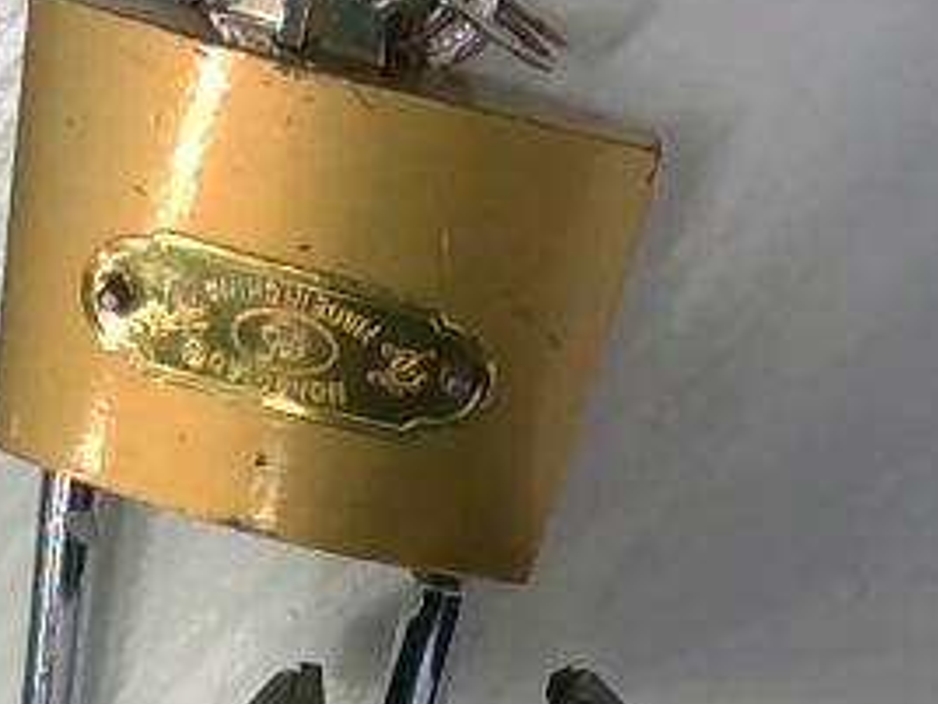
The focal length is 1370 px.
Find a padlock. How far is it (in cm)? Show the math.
Position in the image: (309, 292)
Edges: (12, 215), (592, 366)
Size in the image = √((592 − 12)² + (366 − 215)²) = 599 px
True size ≈ 5.5 cm
Depth = focal length × true size ÷ size in the image = 1370 × 5.5 ÷ 599 = 12.6 cm
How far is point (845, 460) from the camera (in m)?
0.143
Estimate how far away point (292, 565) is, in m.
0.153
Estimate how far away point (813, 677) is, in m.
0.153
